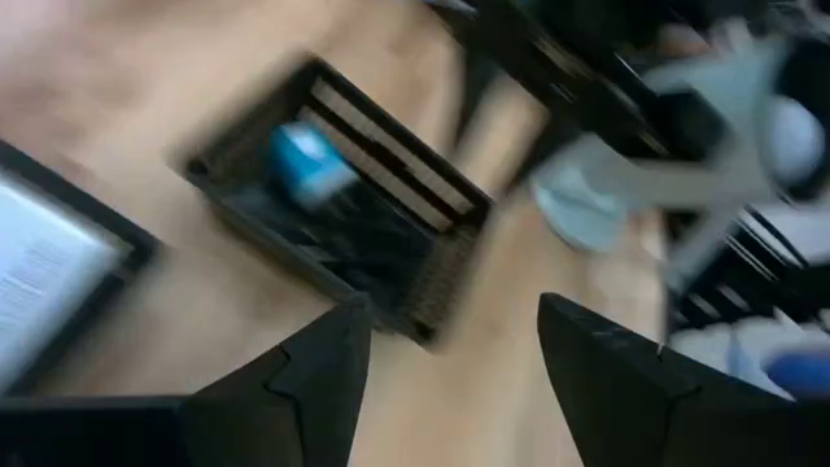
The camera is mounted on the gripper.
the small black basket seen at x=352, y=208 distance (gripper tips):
16.1 centimeters
